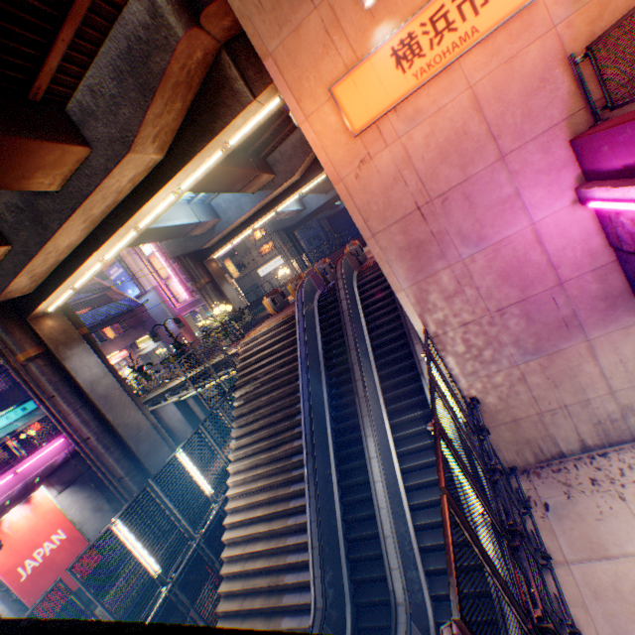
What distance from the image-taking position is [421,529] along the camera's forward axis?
25.3 ft

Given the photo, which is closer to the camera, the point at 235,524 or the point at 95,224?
the point at 235,524

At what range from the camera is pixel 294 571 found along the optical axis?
8609 millimetres

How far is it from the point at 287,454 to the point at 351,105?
33.1 feet

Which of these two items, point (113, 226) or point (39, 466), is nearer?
point (113, 226)

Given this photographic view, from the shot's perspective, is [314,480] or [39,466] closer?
[314,480]

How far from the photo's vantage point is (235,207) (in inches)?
920

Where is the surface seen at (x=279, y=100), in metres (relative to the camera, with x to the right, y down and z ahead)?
(-1.14, -6.47, 9.47)

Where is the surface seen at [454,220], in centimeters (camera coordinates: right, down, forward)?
(307, -216, 709)

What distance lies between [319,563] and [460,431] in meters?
4.75

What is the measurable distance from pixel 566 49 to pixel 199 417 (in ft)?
78.6

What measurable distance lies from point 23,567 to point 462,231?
19.8m

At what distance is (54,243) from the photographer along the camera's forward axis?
36.5 ft

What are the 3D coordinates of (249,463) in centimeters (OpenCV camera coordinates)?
(-242, 522, 1133)

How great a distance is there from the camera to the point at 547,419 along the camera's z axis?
810 cm

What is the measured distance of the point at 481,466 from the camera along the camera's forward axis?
616 centimetres

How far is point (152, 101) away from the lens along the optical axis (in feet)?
27.2

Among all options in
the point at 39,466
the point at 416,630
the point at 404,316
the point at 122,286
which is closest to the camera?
the point at 416,630

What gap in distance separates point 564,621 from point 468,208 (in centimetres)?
795

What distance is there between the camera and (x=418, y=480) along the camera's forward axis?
814 cm

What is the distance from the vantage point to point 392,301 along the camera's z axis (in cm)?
1177

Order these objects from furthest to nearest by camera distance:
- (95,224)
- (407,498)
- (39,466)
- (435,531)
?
(39,466)
(95,224)
(407,498)
(435,531)

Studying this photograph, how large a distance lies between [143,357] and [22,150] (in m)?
33.1
